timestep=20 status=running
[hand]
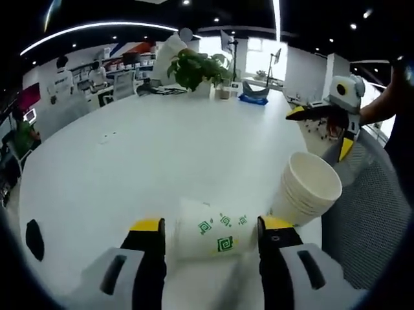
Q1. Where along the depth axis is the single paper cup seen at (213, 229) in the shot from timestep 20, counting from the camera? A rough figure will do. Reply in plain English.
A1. The distance between the camera and the single paper cup seen at (213, 229) in the shot from timestep 20 comes out to 0.1 meters.

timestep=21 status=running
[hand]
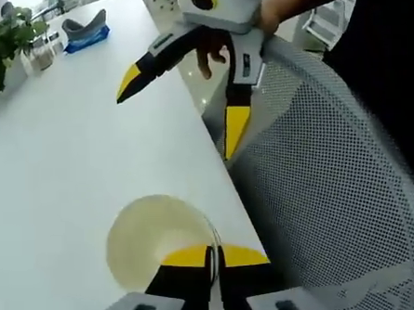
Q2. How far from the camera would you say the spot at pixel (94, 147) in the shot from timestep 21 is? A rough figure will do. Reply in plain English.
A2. Relative to the camera, the spot at pixel (94, 147) in the shot from timestep 21 sits at a depth of 0.3 meters.

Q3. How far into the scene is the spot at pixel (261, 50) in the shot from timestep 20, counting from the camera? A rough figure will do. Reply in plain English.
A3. The spot at pixel (261, 50) in the shot from timestep 20 has a depth from the camera of 3.8 meters.

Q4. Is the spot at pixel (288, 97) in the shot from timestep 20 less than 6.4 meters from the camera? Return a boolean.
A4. true

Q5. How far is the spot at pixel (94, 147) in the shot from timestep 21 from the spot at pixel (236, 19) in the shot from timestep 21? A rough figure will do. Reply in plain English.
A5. The direct distance between the spot at pixel (94, 147) in the shot from timestep 21 and the spot at pixel (236, 19) in the shot from timestep 21 works out to 0.3 meters.

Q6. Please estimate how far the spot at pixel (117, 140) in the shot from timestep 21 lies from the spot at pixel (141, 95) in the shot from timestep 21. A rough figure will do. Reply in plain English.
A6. The 3D distance between the spot at pixel (117, 140) in the shot from timestep 21 and the spot at pixel (141, 95) in the shot from timestep 21 comes to 0.1 meters.

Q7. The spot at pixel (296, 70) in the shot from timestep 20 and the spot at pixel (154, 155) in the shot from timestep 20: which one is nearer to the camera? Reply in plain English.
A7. From the camera's viewpoint, the closer of the spot at pixel (296, 70) in the shot from timestep 20 and the spot at pixel (154, 155) in the shot from timestep 20 is the spot at pixel (154, 155) in the shot from timestep 20.

